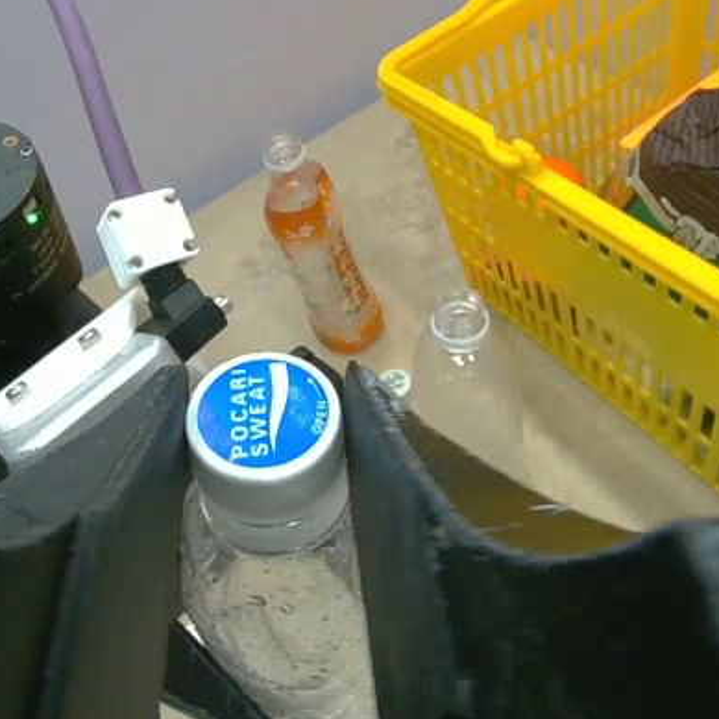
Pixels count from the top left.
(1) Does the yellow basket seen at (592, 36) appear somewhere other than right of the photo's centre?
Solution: no
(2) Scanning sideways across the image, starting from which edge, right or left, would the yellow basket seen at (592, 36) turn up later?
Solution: left
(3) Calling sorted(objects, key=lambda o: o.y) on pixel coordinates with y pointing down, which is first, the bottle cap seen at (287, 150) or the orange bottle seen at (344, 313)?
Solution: the bottle cap
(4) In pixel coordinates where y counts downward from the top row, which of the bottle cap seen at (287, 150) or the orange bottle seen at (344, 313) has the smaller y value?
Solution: the bottle cap
